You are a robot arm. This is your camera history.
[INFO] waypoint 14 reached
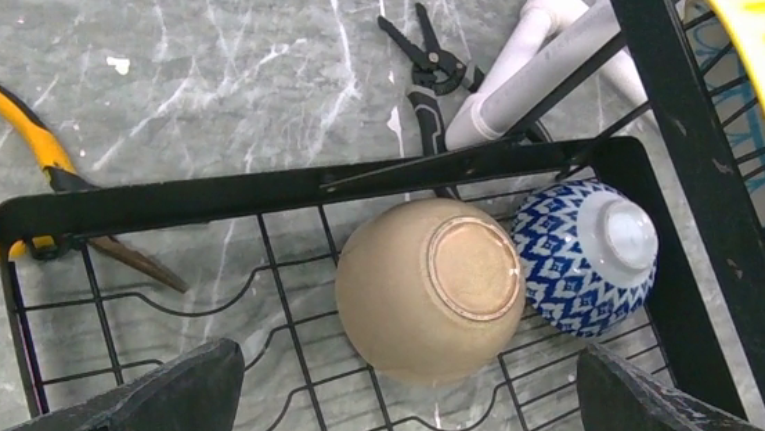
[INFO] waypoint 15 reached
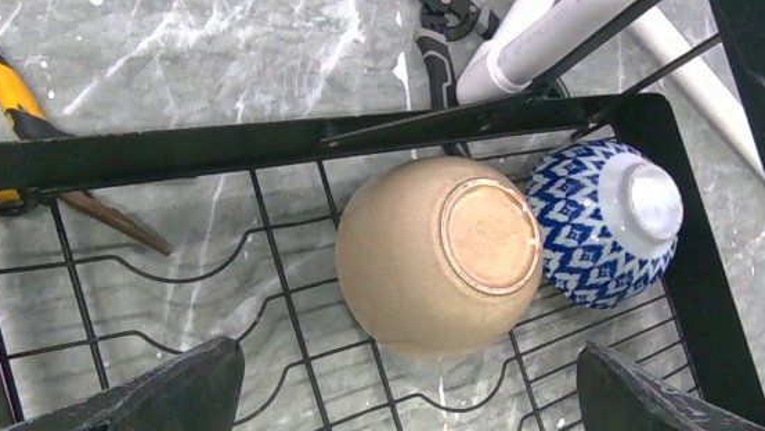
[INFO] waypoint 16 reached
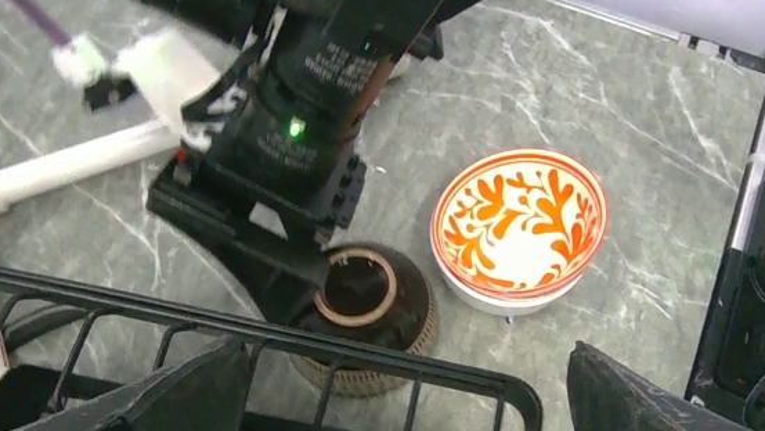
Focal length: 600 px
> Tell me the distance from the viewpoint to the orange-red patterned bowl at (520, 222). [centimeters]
Roughly 44 cm.
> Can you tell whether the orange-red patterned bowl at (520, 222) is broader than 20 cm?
No
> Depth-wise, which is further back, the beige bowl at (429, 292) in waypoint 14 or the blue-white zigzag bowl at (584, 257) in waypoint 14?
The blue-white zigzag bowl is farther.
